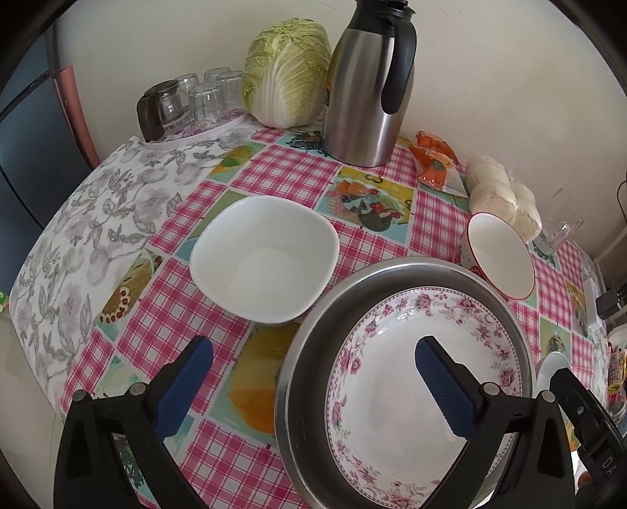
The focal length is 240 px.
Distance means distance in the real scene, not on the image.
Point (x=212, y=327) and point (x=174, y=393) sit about 6 inches from each other.
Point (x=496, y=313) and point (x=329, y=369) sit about 7 inches from each other.
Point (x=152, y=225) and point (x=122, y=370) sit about 7 inches from each other.
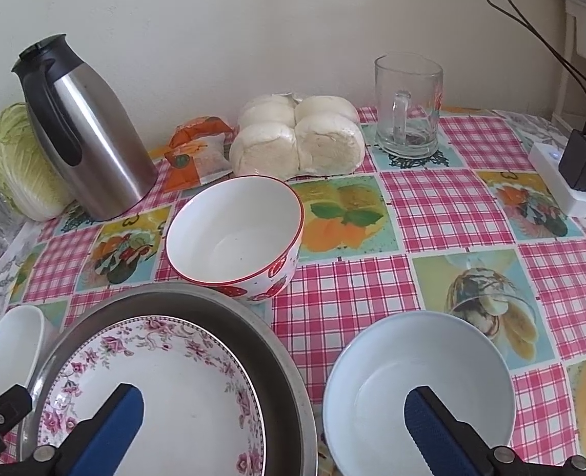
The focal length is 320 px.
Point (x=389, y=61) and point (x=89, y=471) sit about 17 inches from each other.
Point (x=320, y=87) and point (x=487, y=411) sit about 20 inches from each other.
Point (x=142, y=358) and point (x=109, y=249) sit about 8 inches from each other.
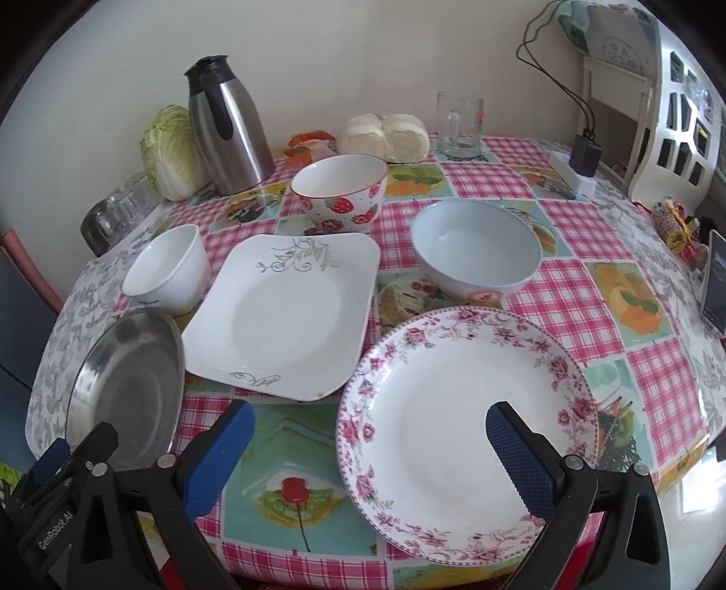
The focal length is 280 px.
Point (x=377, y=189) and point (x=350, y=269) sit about 4 inches from each other.
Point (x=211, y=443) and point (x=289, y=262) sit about 9 inches from each other.
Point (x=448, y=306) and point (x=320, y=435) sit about 6 inches from each other.
